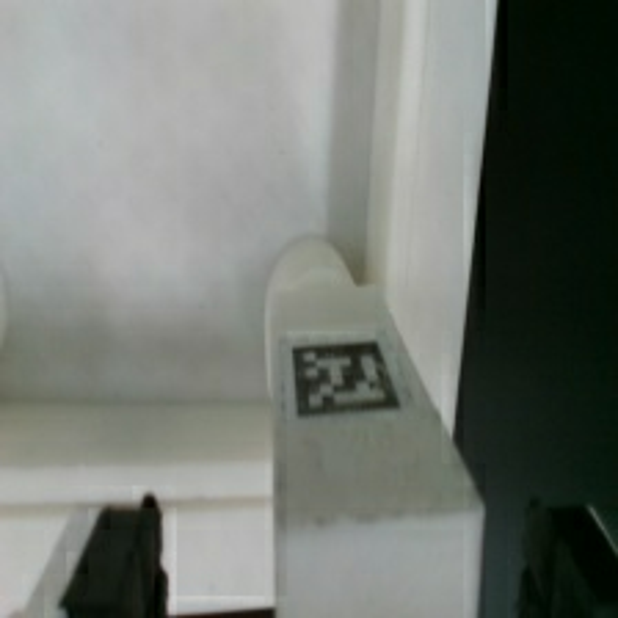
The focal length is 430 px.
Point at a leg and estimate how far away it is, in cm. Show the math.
Position in the image: (354, 415)
Edge pixels: (274, 433), (442, 427)
Span in pixels = √((442 − 274)² + (433 − 427)²) = 168 px
True span ≈ 3.0 cm
Depth = focal length × true span ÷ span in pixels = 430 × 3.0 ÷ 168 = 7.7 cm
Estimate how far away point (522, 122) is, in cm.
16.0
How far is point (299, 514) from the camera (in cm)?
6.2
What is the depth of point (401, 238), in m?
0.129
